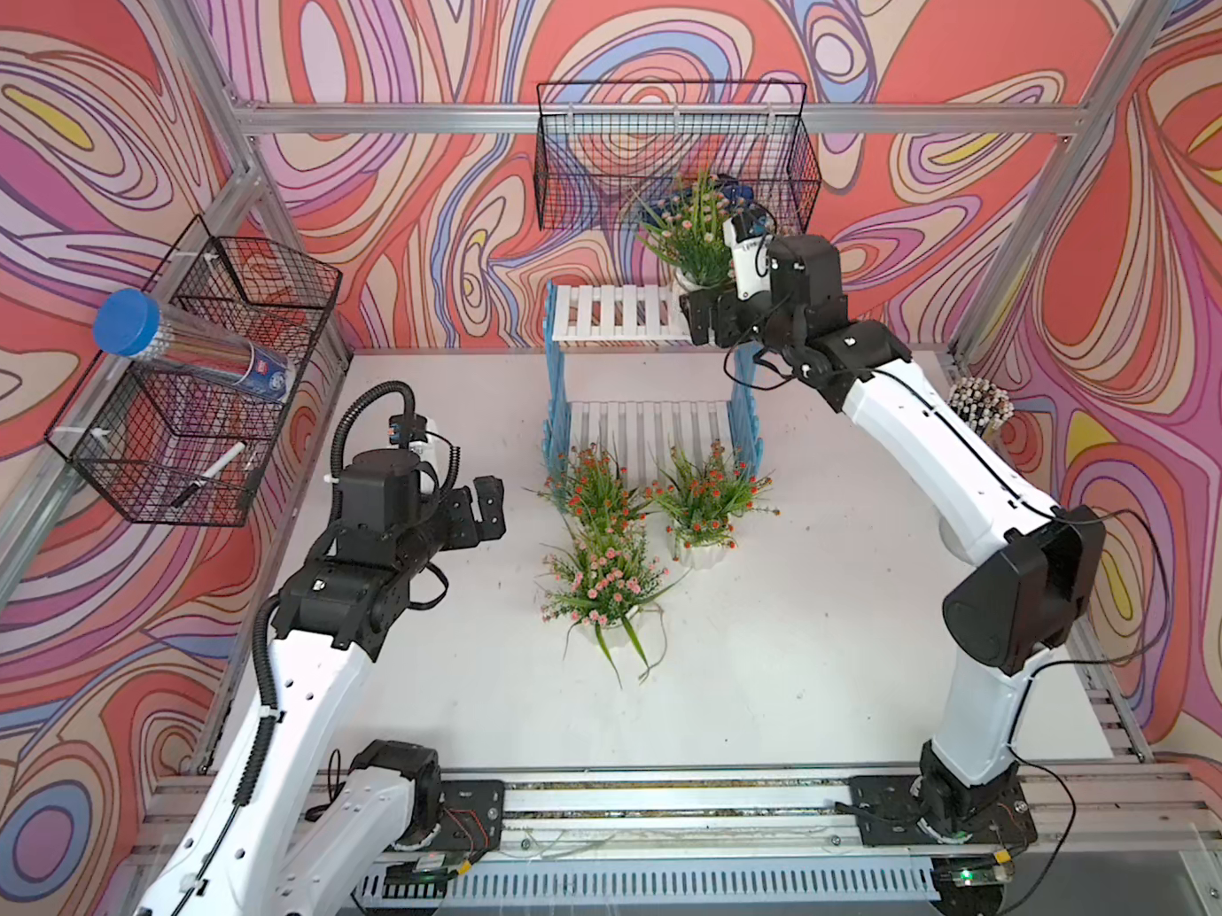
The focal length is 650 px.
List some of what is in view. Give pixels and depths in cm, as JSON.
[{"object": "white pen in basket", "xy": [238, 448], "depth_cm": 76.3}, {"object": "clear tube blue cap", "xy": [130, 322], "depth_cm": 63.8}]
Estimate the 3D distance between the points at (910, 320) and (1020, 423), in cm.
26.6
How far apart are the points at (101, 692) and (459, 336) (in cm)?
74.5
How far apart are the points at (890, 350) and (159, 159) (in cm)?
86.4
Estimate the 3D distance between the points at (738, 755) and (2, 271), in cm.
91.0
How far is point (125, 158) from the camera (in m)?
0.730
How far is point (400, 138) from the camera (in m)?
0.950
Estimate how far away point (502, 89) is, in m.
0.906
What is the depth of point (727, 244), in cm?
72.9
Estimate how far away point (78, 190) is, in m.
0.666
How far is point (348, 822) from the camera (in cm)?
56.0
